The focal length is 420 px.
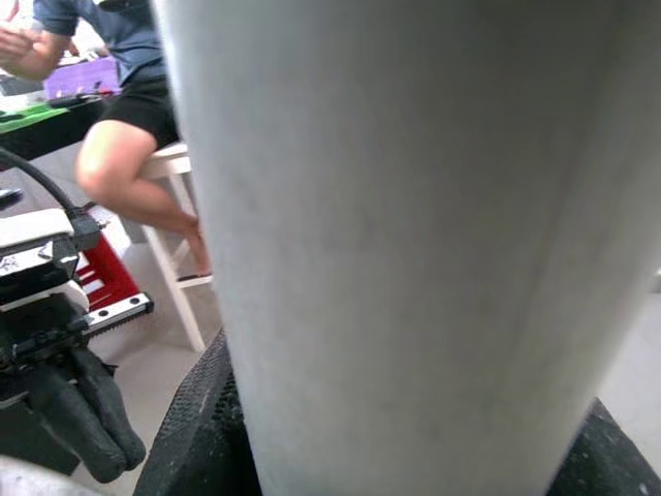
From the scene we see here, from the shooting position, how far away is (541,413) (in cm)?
6.2

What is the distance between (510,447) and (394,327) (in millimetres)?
29

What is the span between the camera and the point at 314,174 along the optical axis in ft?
0.174

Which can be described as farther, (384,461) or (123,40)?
(123,40)

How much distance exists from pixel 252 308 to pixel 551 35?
5.0 cm

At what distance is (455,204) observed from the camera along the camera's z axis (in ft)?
0.167

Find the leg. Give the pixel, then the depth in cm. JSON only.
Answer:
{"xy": [413, 228], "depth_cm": 5.2}

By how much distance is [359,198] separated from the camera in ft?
0.175

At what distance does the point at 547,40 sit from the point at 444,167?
0.018 m

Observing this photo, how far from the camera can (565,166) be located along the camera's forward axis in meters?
0.050

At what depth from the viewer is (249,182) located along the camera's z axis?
55mm

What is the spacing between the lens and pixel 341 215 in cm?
5.4

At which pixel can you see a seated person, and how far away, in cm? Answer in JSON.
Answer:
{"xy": [125, 115], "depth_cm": 95.4}

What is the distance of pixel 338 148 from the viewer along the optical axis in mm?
52

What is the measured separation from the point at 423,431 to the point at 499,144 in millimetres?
42

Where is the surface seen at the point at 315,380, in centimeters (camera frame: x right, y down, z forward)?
(-0.3, 2.0, 6.1)

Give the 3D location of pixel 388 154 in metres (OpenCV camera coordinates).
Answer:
(0.007, -0.011, 0.052)

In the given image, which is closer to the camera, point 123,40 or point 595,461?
point 595,461
